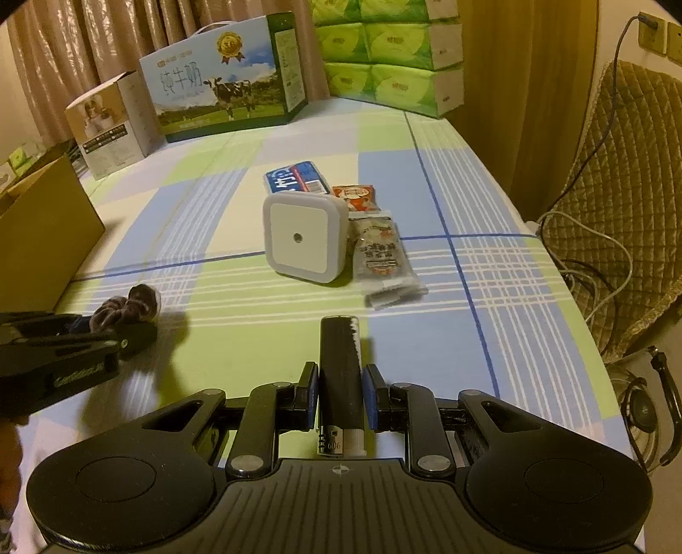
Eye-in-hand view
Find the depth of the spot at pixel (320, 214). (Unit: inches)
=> 9 inches
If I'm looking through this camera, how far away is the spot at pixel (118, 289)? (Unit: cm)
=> 27 centimeters
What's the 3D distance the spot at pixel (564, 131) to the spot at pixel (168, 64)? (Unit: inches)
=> 36 inches
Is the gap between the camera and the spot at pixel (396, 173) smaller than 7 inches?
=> nope
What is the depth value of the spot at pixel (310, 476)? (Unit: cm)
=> 6 centimeters
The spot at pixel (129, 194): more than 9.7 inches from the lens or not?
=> yep
